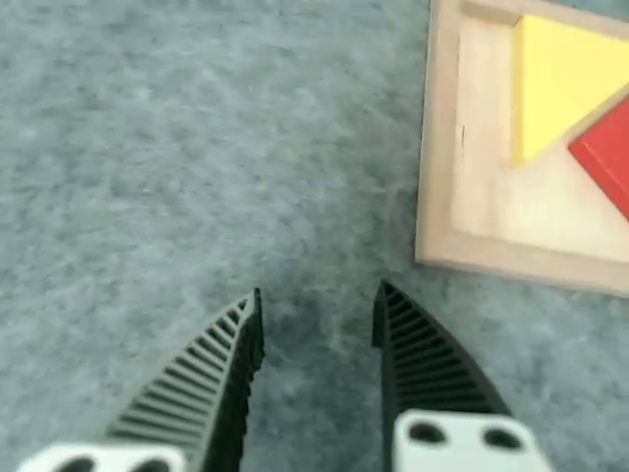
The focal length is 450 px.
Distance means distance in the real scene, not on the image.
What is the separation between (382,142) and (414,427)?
0.334ft

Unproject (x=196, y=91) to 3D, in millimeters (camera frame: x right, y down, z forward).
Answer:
(-36, -46, 147)

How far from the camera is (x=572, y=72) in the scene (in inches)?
6.25

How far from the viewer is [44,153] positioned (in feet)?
0.45

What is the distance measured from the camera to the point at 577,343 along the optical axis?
15.0 cm

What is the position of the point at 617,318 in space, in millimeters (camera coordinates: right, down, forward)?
(107, 30, 153)

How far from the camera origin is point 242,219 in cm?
14.2

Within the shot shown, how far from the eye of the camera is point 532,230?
0.500ft

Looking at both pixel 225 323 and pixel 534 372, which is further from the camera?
pixel 534 372

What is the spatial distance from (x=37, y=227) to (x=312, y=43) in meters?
0.11

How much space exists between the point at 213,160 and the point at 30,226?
0.06 meters

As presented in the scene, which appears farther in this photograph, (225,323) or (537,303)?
(537,303)

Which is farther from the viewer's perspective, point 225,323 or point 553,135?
point 553,135

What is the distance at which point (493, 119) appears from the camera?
0.16 meters

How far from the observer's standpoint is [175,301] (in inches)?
5.34

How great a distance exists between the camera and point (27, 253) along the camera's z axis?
0.434 ft

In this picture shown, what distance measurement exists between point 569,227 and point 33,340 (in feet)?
0.57

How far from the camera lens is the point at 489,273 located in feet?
0.49

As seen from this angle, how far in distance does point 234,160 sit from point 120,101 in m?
0.04

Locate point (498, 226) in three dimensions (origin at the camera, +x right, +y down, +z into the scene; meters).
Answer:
(0.065, -0.001, 0.151)

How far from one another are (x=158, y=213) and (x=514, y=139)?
122 millimetres
